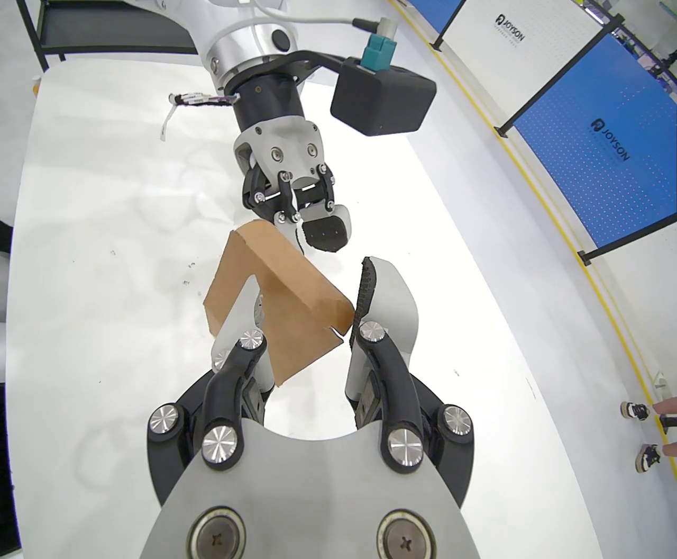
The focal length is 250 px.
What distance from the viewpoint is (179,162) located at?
31.7 cm

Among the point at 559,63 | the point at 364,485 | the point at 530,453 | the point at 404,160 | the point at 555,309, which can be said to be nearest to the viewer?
the point at 364,485

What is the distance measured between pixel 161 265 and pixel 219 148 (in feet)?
0.607

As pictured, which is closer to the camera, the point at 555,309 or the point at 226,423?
the point at 226,423

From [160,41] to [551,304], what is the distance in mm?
2458

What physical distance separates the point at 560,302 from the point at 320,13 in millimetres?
3044

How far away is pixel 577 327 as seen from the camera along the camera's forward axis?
1566mm

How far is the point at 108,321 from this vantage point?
230mm

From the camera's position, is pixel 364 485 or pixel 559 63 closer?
pixel 364 485

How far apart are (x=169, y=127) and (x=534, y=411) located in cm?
65.3

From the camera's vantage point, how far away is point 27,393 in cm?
19.2

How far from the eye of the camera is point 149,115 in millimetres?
331

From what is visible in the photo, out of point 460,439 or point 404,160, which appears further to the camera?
point 404,160

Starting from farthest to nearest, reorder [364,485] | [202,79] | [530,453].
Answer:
[202,79], [530,453], [364,485]

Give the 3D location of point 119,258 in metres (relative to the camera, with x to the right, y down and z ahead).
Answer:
(-0.196, -0.020, 0.253)

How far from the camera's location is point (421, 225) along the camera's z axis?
413mm

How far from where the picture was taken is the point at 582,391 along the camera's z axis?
4.469 feet

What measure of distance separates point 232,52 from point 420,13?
13.383 feet

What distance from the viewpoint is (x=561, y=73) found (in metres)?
1.789

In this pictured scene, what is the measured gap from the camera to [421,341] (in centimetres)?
32.8

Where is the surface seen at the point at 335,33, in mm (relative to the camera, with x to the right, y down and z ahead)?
(169, -2103, 2027)

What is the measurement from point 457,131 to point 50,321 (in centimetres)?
267.2

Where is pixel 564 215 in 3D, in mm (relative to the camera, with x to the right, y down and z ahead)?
(2214, -562, 2043)
